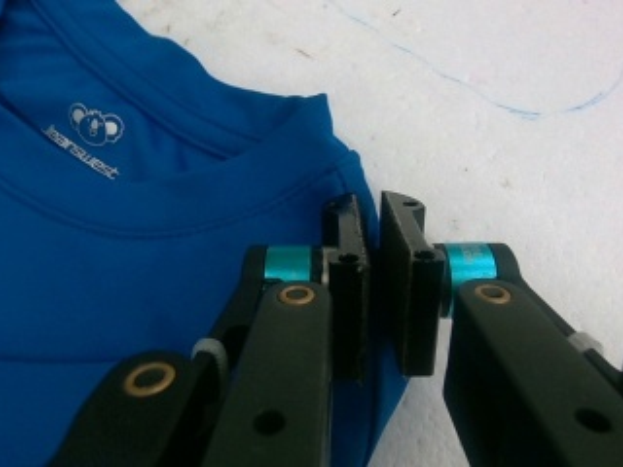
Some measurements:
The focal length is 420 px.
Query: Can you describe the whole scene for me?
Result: A blue garment with a small white koala logo near its neckline lies on a pale surface. My black gripper, which has turquoise bands near its fingertips, is positioned at the garment's edge. A faint blue line is drawn across the surface in the background.
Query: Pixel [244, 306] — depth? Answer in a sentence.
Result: I'd estimate 7.5 cm.
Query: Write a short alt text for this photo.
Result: A black two-fingered gripper closes around the edge of a blue shirt lying on a white surface.
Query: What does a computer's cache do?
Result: A cache keeps frequently used data close at hand so that the computer can get to it faster.
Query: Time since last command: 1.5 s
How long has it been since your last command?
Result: It has been 1.5 seconds since my last command.
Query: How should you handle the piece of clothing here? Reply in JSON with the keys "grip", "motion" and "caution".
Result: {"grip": "pinch the fabric gently but firmly at the edge", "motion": "lift slowly and smoothly", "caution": "avoid pulling hard so the fabric does not stretch or snag"}
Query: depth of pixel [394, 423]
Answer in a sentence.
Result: That's 8.7 cm.
